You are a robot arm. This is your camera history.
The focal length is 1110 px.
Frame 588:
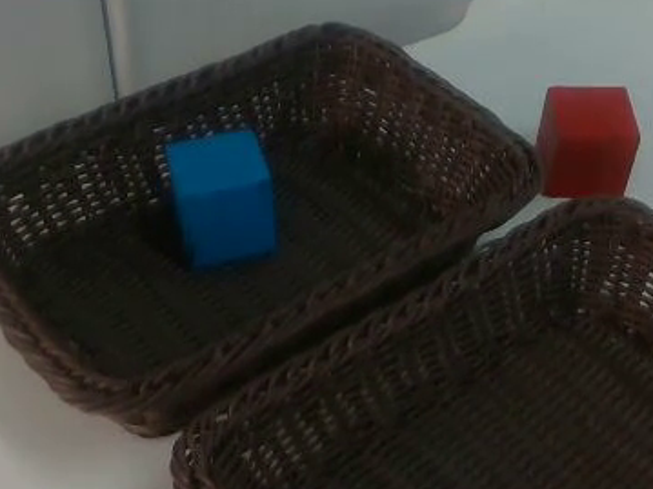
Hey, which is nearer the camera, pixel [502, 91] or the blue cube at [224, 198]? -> blue cube at [224, 198]
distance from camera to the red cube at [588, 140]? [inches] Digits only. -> 25.8
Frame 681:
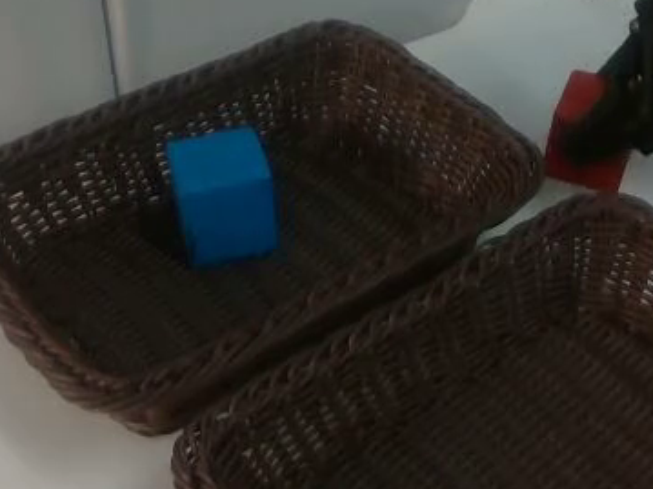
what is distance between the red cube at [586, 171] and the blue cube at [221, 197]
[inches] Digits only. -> 9.2
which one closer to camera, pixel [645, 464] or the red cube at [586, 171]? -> pixel [645, 464]
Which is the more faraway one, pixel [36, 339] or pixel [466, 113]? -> pixel [466, 113]
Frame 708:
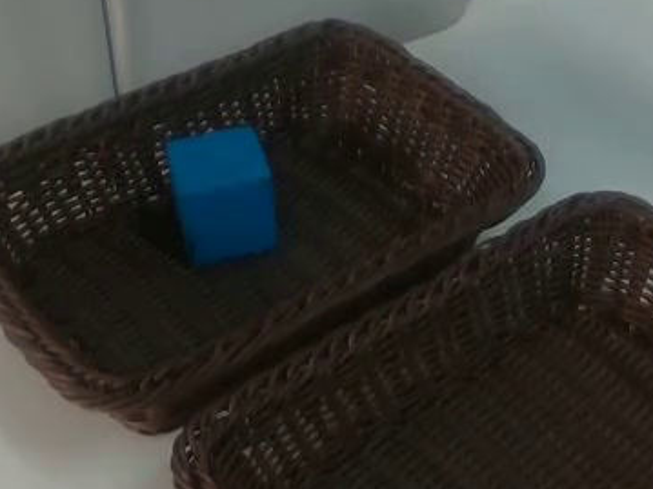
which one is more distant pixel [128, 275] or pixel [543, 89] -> pixel [543, 89]
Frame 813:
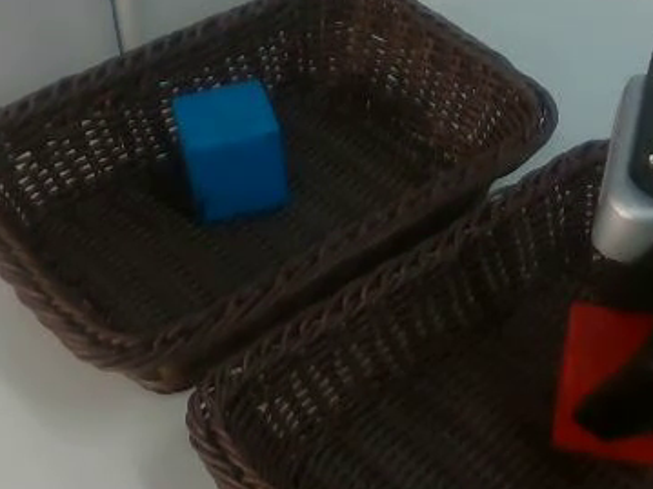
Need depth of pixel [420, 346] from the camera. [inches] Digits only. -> 21.3
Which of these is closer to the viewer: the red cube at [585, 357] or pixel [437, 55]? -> red cube at [585, 357]
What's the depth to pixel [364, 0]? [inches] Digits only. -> 26.5
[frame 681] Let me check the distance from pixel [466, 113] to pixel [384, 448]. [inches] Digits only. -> 8.1
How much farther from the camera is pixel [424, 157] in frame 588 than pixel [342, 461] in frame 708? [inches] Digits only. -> 5.1
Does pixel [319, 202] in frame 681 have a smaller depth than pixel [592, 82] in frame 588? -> yep
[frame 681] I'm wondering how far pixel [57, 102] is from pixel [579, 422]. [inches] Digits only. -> 14.9
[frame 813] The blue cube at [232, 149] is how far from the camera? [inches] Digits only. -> 22.6
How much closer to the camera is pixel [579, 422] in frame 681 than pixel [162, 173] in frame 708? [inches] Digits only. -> 3.8
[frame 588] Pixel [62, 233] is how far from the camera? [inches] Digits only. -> 24.3
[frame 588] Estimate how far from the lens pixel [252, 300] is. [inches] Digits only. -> 23.3
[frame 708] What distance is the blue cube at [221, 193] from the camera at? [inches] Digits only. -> 22.7
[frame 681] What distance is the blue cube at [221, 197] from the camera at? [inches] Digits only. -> 22.8
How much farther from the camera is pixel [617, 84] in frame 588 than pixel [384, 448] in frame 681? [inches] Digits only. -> 9.6
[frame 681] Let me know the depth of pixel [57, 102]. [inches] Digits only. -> 27.9
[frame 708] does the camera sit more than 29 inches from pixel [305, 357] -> nope
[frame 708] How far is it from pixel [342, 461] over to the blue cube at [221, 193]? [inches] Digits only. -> 6.0
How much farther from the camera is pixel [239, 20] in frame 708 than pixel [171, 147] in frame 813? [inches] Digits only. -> 3.9
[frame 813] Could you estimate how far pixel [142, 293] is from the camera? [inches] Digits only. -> 22.5
